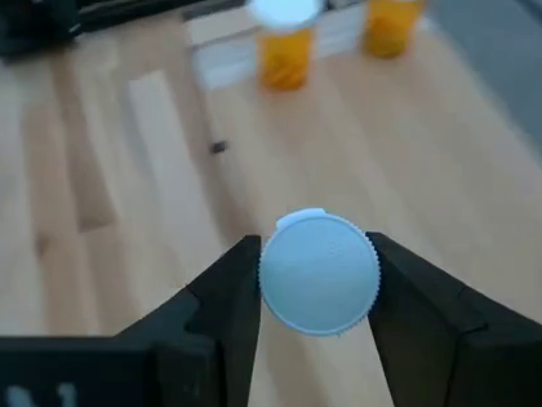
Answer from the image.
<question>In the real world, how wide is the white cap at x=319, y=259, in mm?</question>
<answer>26</answer>
